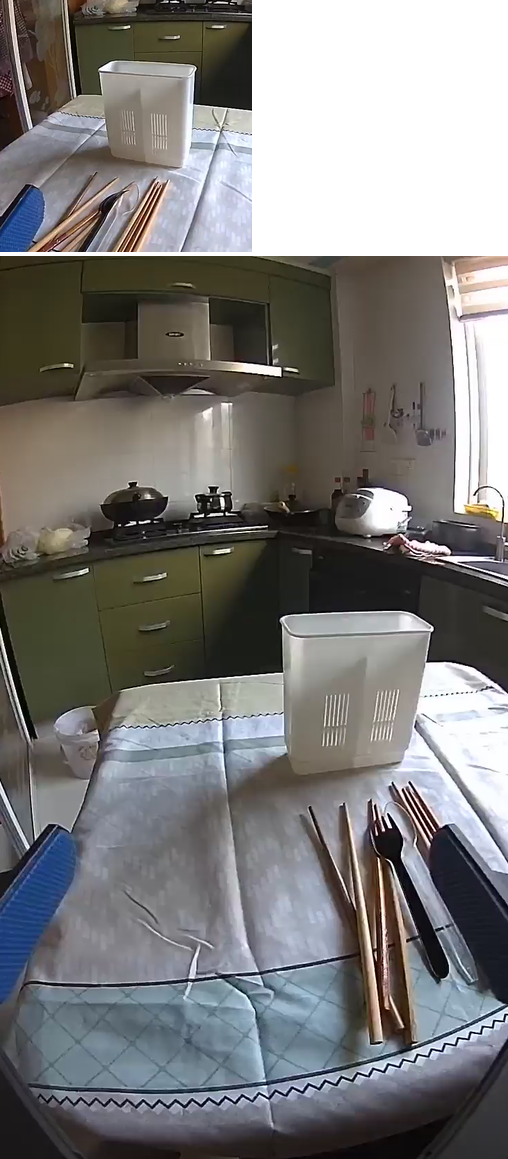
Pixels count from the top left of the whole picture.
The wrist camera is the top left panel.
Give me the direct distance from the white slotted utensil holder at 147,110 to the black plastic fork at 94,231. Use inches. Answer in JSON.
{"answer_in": 7.5}
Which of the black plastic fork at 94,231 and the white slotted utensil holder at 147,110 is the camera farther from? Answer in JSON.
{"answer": "white slotted utensil holder"}
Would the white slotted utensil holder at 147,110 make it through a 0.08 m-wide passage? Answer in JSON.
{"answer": false}
